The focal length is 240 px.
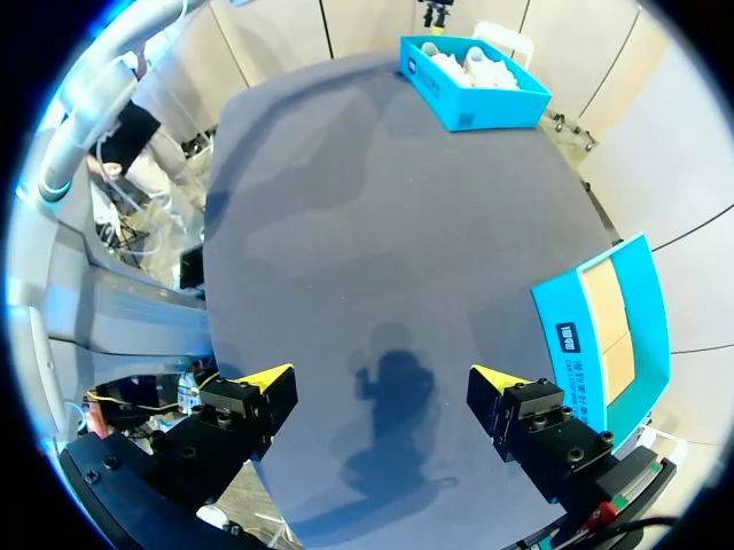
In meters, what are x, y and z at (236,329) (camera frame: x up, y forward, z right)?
(-0.095, 0.409, -0.289)

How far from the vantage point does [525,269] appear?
413mm

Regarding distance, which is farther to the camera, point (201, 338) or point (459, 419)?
point (201, 338)

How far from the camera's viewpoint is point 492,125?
18.99 inches

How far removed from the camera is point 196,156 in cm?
152.9

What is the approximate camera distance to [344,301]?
41.3 cm

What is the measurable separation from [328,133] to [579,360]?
2.332 ft

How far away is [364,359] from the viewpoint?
0.391m

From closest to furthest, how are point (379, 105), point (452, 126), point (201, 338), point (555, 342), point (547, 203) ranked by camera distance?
point (555, 342) < point (547, 203) < point (452, 126) < point (379, 105) < point (201, 338)

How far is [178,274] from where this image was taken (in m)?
0.886

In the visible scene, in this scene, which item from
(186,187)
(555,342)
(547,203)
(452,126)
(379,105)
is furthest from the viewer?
(186,187)

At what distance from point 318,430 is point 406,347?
223mm

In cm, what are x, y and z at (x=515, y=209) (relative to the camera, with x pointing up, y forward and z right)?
(15.4, 44.2, 28.1)

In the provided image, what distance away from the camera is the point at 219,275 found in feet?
1.429

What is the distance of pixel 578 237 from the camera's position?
16.71 inches

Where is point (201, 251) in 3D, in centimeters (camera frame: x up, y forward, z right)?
(14.4, 90.6, -86.5)

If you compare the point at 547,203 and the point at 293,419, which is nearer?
the point at 293,419

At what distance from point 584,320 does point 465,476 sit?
0.352 m

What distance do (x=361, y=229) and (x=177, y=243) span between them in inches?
67.94

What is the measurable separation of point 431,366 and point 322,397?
0.196 m

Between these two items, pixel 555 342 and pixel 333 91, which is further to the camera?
pixel 333 91

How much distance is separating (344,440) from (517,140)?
795 mm

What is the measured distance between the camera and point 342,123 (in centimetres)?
51.2
